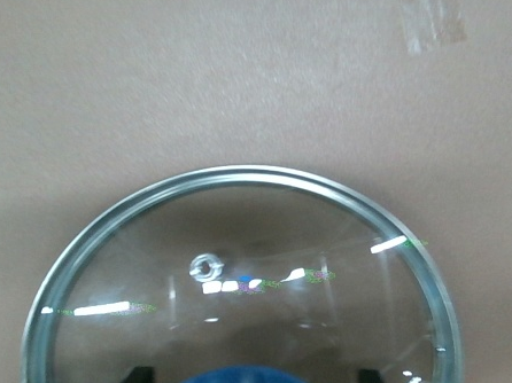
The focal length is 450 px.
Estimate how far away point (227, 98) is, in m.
0.166
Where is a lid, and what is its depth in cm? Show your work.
Pixel: (270, 266)
Edges: (40, 288), (459, 341)
Apparent size = sqrt((459 - 40)**2 + (341 - 288)**2) = 422 px
True size ~ 16.7 cm
Distance from the camera = focal length * true size / apparent size = 450 * 16.7 / 422 = 17.8 cm
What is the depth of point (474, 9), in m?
0.167
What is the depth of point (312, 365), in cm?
18.1
